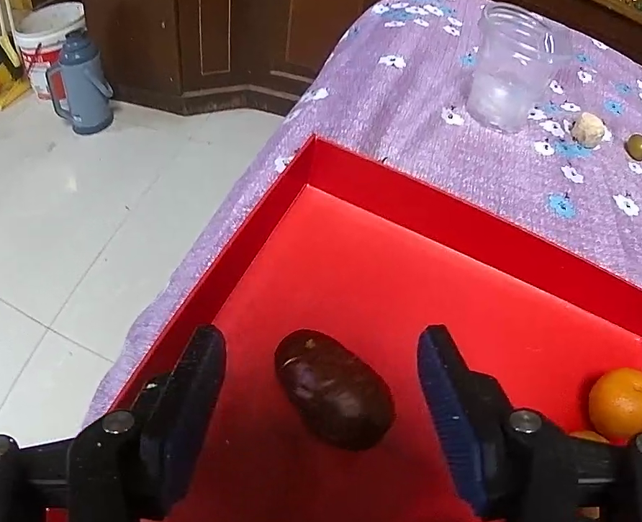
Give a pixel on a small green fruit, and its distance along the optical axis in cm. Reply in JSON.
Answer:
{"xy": [638, 147], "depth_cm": 33.0}

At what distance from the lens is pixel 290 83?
143.1cm

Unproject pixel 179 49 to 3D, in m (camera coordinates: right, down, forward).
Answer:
(-0.464, -0.679, 1.268)

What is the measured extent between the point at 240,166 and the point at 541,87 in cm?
115.3

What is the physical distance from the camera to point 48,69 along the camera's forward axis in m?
1.190

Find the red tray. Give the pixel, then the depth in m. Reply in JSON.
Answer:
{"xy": [468, 209], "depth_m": 0.206}

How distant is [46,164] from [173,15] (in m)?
0.654

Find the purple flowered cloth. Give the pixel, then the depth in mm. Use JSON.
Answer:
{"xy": [576, 194], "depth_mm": 287}

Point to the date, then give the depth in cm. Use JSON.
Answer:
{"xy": [333, 399], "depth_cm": 14.7}

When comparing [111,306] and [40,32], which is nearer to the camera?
[111,306]

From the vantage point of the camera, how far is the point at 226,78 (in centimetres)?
143.6

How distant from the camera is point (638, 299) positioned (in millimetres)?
197

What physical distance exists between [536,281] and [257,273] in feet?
0.479

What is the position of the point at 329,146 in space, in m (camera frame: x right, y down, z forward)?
(0.004, -0.056, 0.213)

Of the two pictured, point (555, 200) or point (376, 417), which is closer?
point (376, 417)

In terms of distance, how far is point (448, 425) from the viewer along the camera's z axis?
87mm

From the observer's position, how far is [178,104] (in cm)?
142.9

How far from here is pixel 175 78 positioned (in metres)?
1.348

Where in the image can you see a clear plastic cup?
(512, 75)

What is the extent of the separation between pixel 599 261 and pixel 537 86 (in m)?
0.142

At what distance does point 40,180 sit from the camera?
122.4 centimetres

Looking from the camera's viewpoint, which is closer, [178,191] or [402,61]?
[402,61]
